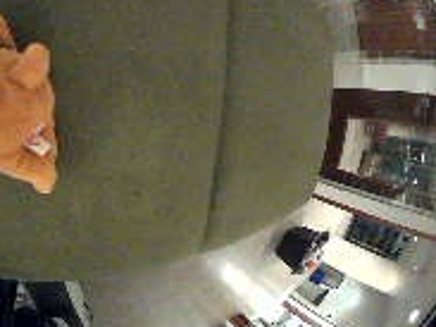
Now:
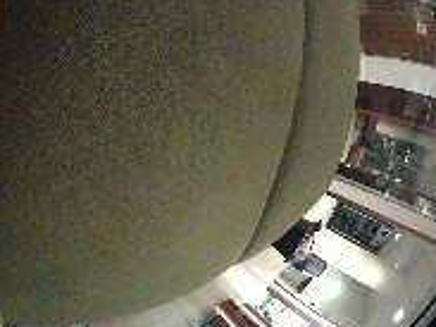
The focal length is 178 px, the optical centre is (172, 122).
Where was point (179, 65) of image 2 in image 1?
[122, 120]
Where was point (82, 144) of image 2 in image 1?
[85, 151]
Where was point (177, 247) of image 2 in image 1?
[135, 211]
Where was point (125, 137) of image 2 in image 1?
[101, 149]
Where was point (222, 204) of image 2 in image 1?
[161, 188]
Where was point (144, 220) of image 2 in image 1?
[112, 189]
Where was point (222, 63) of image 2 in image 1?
[144, 115]
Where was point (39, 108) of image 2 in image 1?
[70, 139]
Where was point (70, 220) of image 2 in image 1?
[79, 184]
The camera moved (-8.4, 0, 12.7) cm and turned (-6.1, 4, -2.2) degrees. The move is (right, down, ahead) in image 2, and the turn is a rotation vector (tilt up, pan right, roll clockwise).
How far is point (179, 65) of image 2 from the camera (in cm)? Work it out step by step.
In image 1: (122, 120)
Lens distortion: small
Corrected for the turn = (122, 120) rotated by (6.1, -4, 2.2) degrees = (108, 98)
Parallax in x = 108 − 179 = -71 px
Pixels from centre = 108 − 172 = -64 px
Depth = (focal length × move right − pixels from centre × move ahead) ÷ parallax = (178 × (-8.4) − (-64) × 12.7) ÷ (-71) = (-1495.2 − (-812.8)) ÷ (-71) = -682.4 ÷ (-71) = 9.6 cm
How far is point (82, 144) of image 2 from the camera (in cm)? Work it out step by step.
In image 1: (85, 151)
Lens distortion: too large to triangulate
Depth ≈ 7.6 cm
